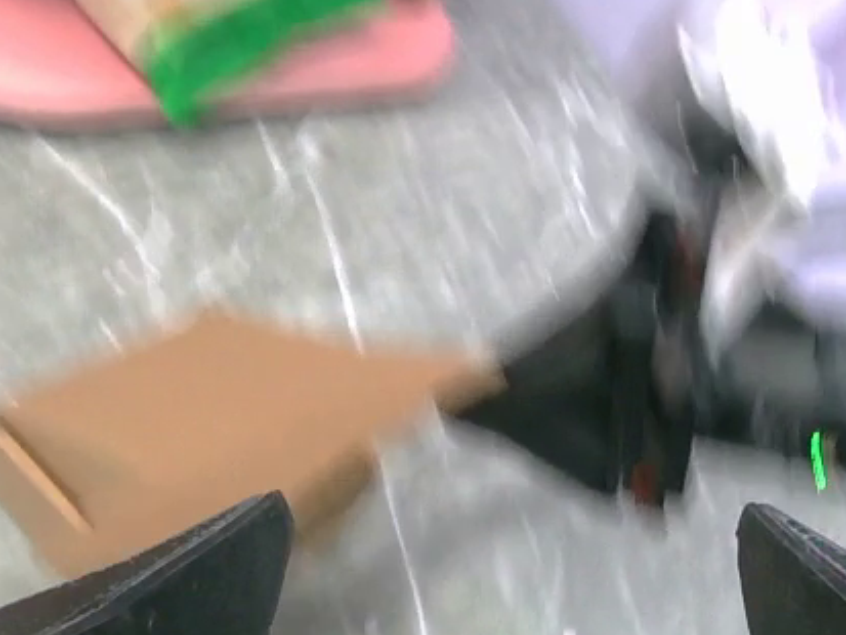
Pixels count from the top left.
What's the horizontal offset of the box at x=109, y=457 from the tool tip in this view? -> left: 0.135 metres
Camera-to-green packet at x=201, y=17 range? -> 0.440 metres
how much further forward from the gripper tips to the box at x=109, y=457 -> 0.072 metres
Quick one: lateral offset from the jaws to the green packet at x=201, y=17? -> left: 0.188 metres
